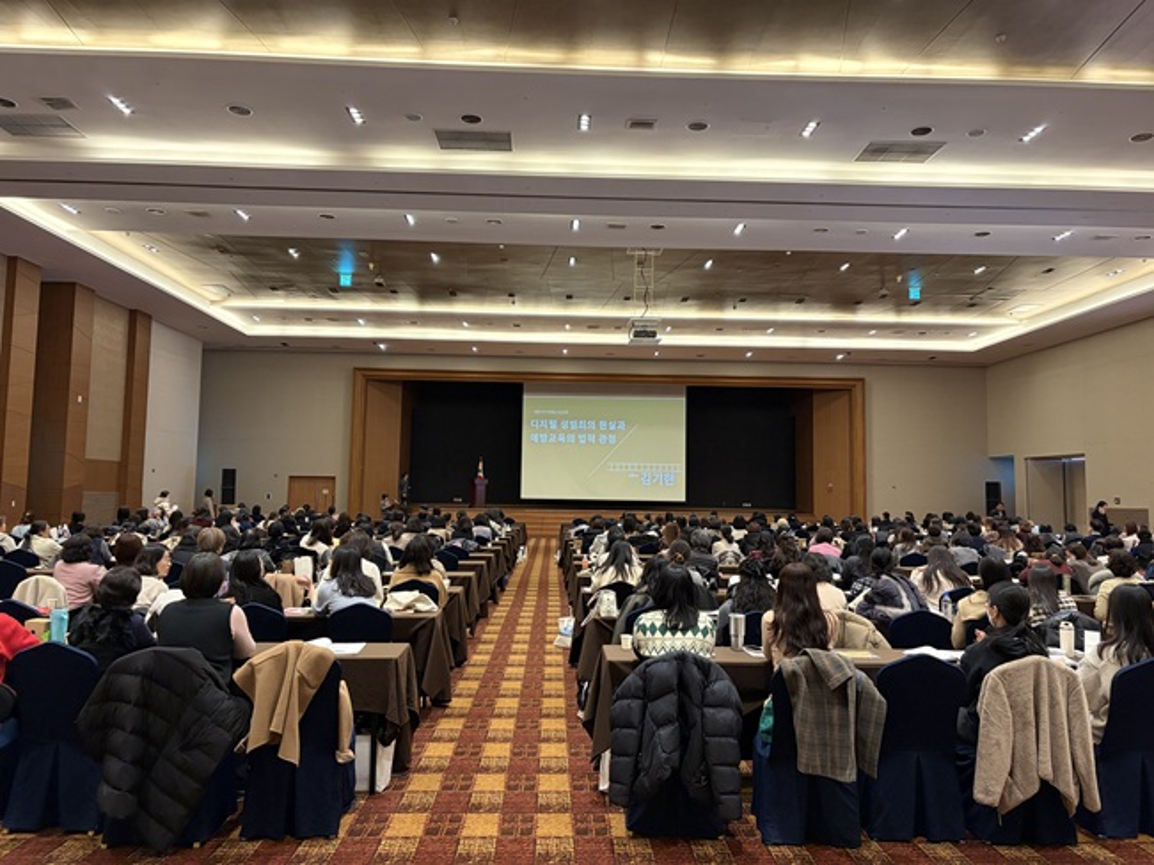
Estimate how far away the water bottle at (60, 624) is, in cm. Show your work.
Endpoints: (60, 608), (58, 643)
Physical span ~ 19.5 cm
Span in the image = sqrt((60 - 58)**2 + (643 - 608)**2) = 35 px
Focal length ~ 870 px
Depth = focal length * physical span / span in the image = 870 * 19.5 / 35 = 484.7 cm
